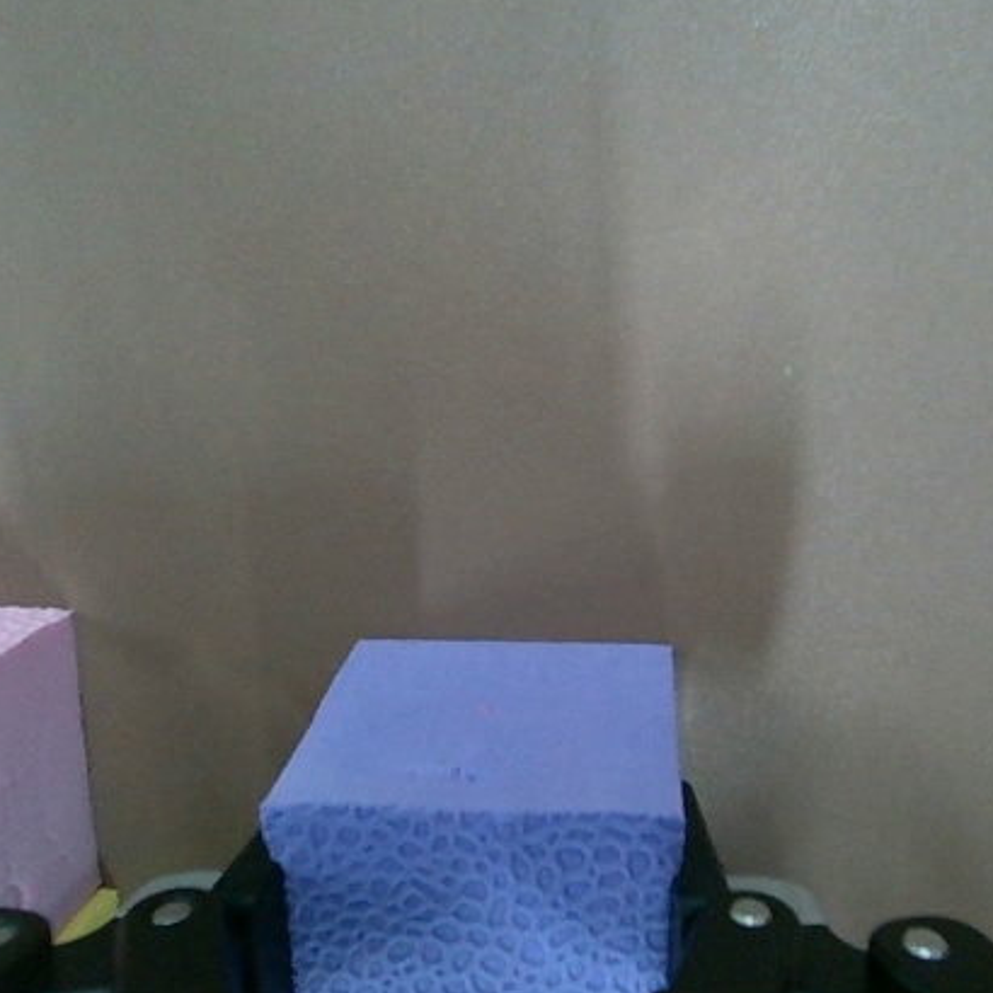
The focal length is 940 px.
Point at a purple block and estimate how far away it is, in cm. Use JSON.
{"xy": [475, 805], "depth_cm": 12.2}
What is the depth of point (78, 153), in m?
0.166
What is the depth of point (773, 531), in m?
0.172
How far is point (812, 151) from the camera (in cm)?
15.8
